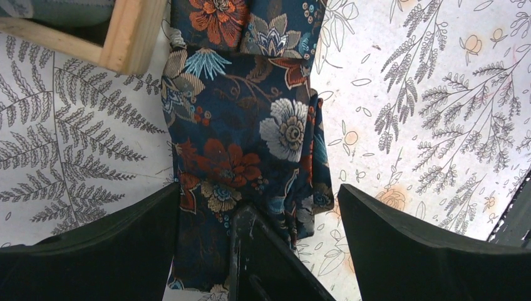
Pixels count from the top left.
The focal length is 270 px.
- tool tip to the flower-printed table cover located at (421, 78) along axis: 6.6 cm
- the wooden organizer located at (124, 53) observed depth: 8.7 cm
- hand lateral shift for the dark blue floral cloth located at (242, 103): left 0.7 cm
